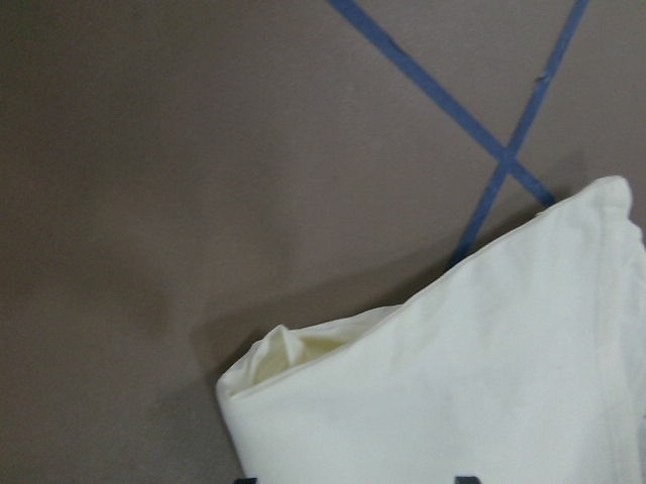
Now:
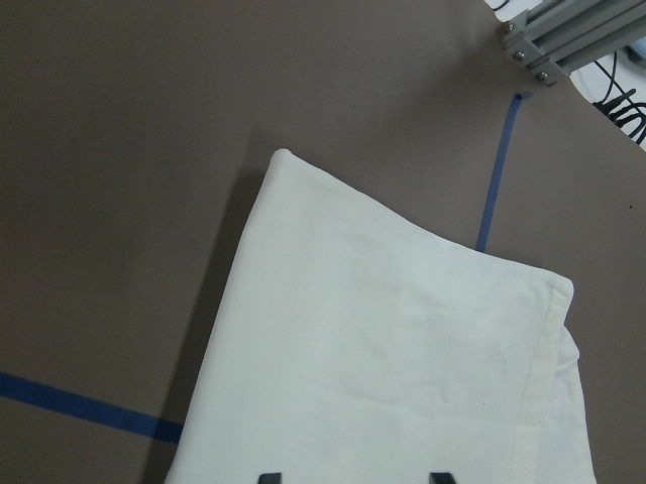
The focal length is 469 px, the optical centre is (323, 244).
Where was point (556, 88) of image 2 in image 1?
out of view
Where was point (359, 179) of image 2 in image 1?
out of view
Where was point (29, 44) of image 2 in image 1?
out of view
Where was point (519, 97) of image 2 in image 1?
out of view
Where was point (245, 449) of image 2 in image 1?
out of view
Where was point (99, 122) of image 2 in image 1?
out of view
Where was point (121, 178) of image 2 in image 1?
out of view
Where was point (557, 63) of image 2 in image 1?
out of view
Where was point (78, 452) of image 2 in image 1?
out of view
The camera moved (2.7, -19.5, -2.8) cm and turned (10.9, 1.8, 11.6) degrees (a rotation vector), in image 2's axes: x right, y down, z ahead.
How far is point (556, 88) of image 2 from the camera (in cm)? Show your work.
Match in image 1: out of view, so can't triangulate
Depth ≈ 45.7 cm
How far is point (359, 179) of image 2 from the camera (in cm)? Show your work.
Match in image 1: out of view, so can't triangulate
Depth ≈ 33.3 cm
